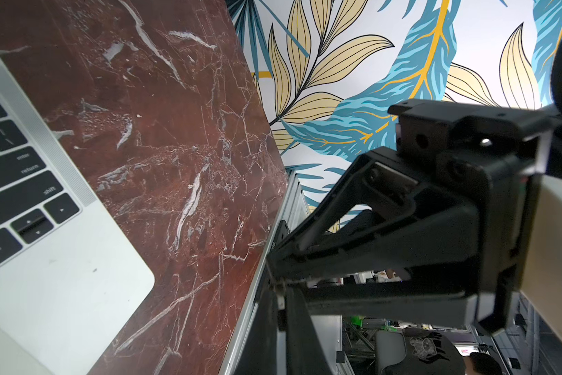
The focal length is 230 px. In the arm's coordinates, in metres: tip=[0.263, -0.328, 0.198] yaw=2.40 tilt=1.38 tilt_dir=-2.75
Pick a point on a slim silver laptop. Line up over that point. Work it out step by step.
Slim silver laptop: at (52, 279)
Where the gripper would land: (41, 315)
Error right in the picture ≈ -0.004 m
Error up in the picture ≈ 0.021 m
Picture right, in the arm's axes = (cos(yaw), sin(yaw)) = (cos(2.40), sin(2.40)) = (-0.737, 0.675)
Picture up, in the arm's axes = (-sin(yaw), cos(yaw)) = (-0.675, -0.737)
Move = error right × picture right + error up × picture up = -0.004 × (-0.737, 0.675) + 0.021 × (-0.675, -0.737) = (-0.011, -0.018) m
New position = tip + move = (0.263, -0.328) + (-0.011, -0.018) = (0.252, -0.346) m
Length of the move = √((-0.011)² + (-0.018)²) = 0.021 m
Already lined up (within 0.02 m)? 0.021 ≥ 0.02, so no
